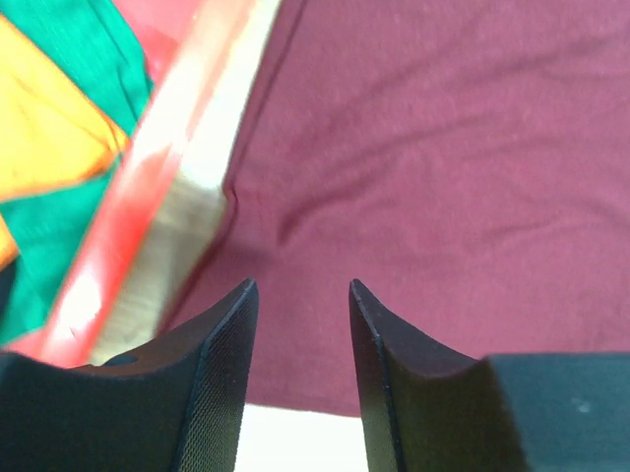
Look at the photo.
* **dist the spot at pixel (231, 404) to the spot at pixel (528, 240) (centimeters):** 25.7
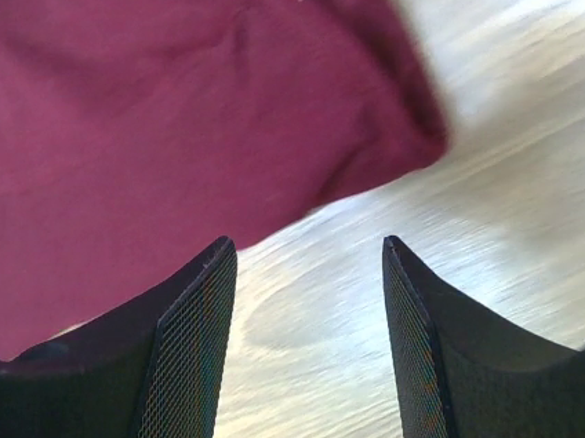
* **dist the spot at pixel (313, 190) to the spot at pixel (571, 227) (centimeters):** 8.6
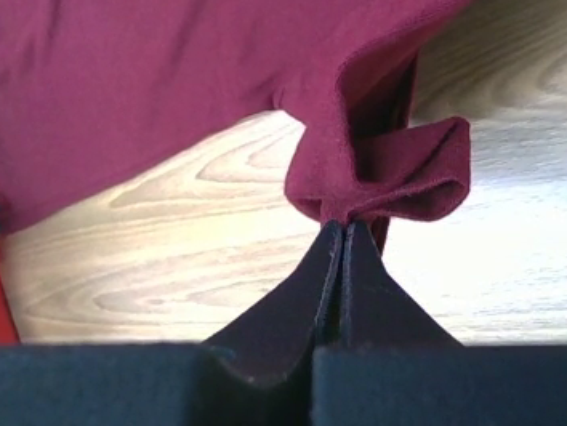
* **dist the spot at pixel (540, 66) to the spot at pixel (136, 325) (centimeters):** 34.8
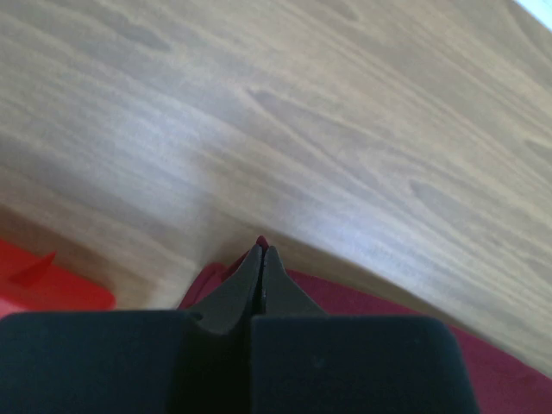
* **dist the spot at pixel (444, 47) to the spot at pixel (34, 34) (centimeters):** 24.4
